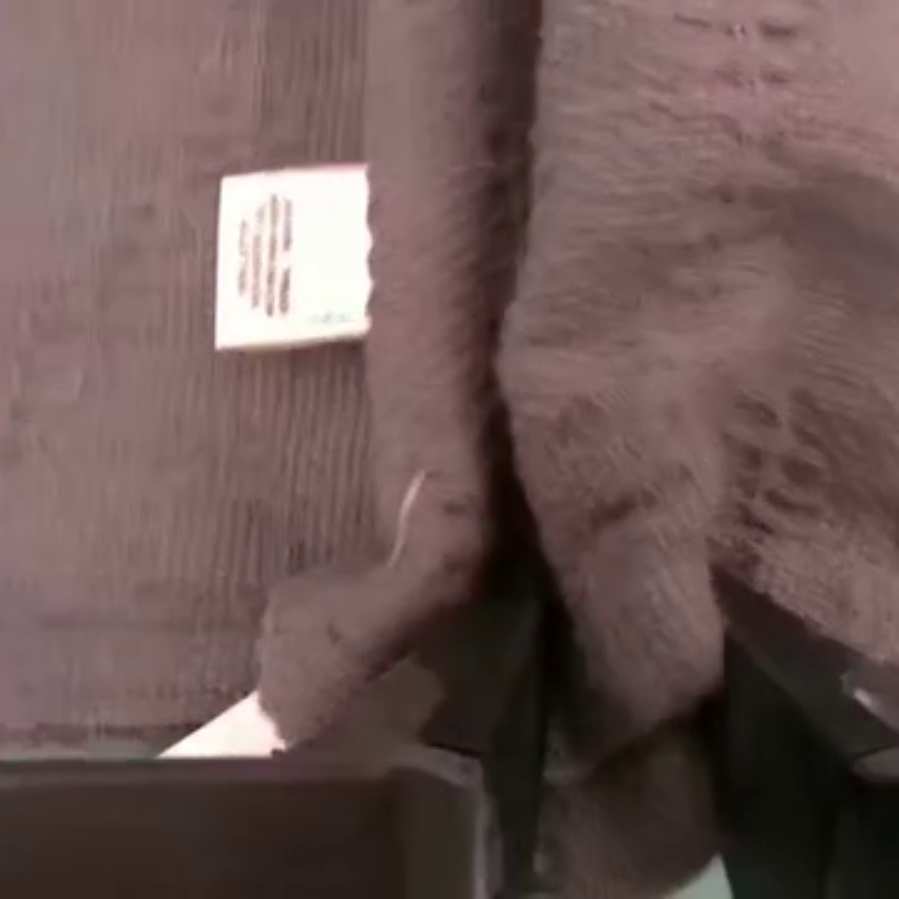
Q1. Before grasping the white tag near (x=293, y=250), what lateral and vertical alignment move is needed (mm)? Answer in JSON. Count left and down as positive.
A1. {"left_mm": 44, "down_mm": -44}

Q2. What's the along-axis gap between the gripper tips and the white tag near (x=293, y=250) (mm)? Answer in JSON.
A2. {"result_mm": 20}

